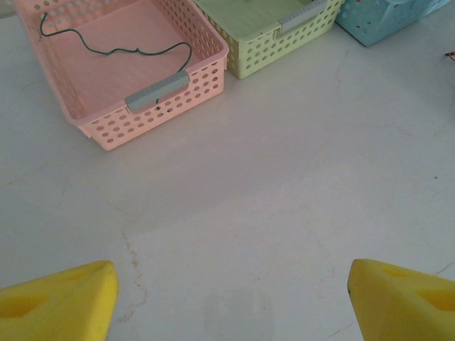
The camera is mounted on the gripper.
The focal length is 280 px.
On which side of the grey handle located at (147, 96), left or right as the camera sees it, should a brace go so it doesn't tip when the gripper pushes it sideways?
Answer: Left.
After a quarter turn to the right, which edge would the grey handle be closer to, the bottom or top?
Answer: Top.
